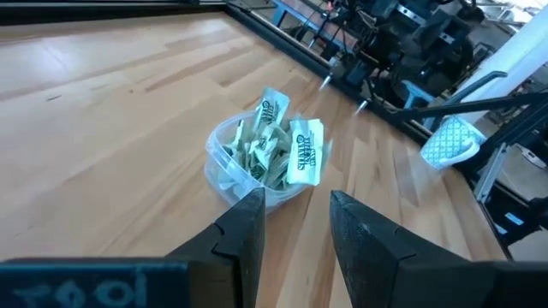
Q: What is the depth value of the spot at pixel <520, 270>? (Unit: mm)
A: around 35 mm
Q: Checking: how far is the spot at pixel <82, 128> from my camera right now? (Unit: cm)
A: around 23.6 cm
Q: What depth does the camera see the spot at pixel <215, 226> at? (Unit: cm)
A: around 7.5 cm
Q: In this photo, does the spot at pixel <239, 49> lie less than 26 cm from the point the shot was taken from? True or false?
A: false
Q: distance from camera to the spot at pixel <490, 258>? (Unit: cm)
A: around 43.0 cm
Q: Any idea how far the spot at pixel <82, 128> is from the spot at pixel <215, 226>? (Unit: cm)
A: around 22.4 cm
